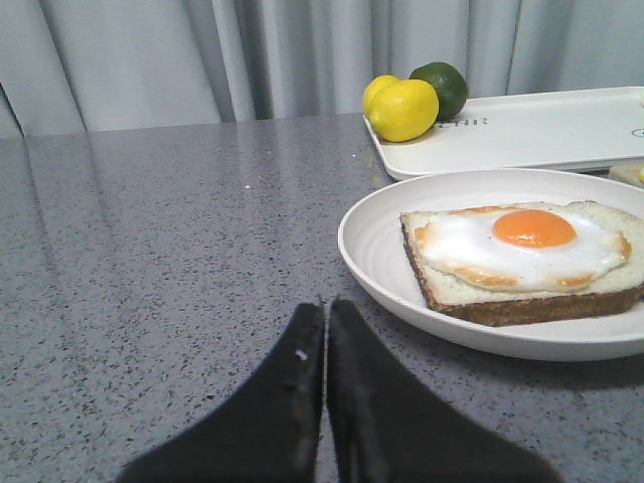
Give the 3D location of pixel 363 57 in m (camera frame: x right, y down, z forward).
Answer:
(0.057, -0.223, 0.684)

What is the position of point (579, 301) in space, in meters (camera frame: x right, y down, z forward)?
(0.119, 0.038, 0.231)

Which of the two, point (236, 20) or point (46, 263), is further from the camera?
point (236, 20)

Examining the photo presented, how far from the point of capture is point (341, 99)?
0.710 meters

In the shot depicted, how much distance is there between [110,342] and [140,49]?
1.663ft

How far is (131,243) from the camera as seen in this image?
1.197 ft

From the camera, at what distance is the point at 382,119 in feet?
1.683

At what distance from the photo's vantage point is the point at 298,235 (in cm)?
35.2

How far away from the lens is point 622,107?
59.9cm

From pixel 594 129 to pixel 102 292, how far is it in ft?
1.652

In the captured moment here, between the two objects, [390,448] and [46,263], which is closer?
[390,448]

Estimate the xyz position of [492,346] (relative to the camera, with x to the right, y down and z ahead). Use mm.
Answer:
(69, 52, 201)

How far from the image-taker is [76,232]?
391 mm

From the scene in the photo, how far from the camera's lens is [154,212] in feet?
1.361

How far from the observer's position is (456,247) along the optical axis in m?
0.262

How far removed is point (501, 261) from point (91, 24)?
0.612 metres

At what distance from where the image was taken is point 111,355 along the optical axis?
0.246m

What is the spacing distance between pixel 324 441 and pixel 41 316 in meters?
0.181

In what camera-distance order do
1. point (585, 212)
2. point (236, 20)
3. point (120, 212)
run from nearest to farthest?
point (585, 212), point (120, 212), point (236, 20)

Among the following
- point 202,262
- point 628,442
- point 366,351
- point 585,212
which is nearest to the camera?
point 366,351

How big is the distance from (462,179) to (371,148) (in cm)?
18.4

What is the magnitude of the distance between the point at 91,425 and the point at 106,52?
1.884 ft

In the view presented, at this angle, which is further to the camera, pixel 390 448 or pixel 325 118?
pixel 325 118
